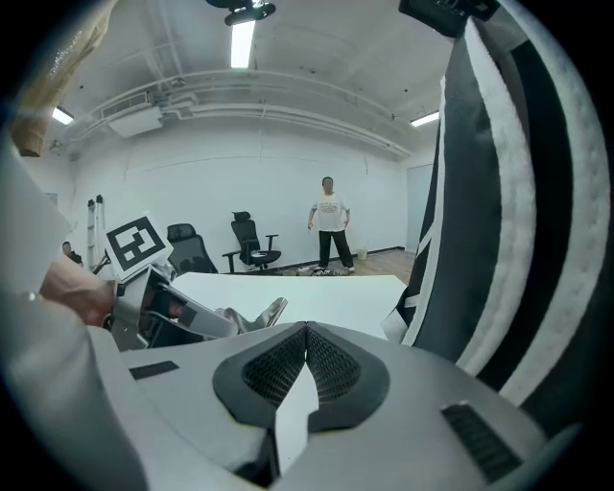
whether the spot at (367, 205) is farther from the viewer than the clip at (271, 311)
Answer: yes
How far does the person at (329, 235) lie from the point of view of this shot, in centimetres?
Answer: 247.3 cm
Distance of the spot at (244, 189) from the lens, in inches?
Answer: 92.0 in
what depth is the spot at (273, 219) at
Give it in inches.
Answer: 104.1 in
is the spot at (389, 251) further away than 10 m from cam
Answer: no
